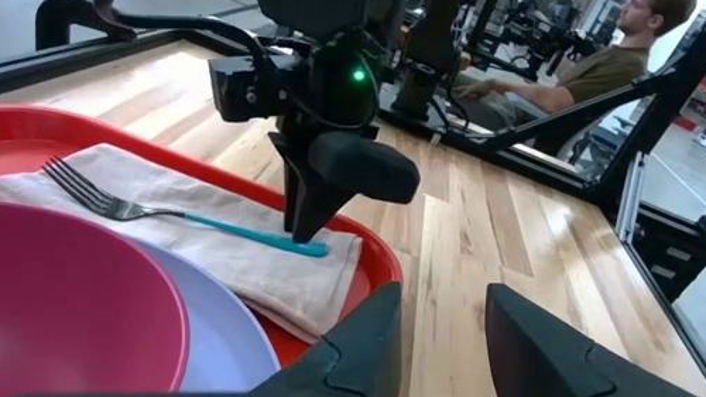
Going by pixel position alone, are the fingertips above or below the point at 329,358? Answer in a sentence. The fingertips appear above the point at 329,358 in the image.
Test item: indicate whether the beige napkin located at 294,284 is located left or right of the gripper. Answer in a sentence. Relative to my fingers, the beige napkin located at 294,284 is on my left.
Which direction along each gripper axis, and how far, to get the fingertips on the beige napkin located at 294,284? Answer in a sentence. The fingertips will meet the beige napkin located at 294,284 after a gripper-frame move of 9.1cm left, 9.4cm down and 19.4cm forward.
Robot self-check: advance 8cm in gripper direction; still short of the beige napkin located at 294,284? yes
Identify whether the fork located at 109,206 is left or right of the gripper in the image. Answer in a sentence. The lateral correction needed for the fork located at 109,206 is to the left.
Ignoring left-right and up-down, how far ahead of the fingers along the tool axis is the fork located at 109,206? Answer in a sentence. The forward offset of the fork located at 109,206 from the gripper's fingertips along the approach axis is 22.0cm.
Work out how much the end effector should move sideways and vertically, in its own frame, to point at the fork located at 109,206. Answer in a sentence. To center the fork located at 109,206 on the tool axis, the gripper moves 23.0cm left and 4.4cm down.
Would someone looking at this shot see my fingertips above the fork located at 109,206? No.
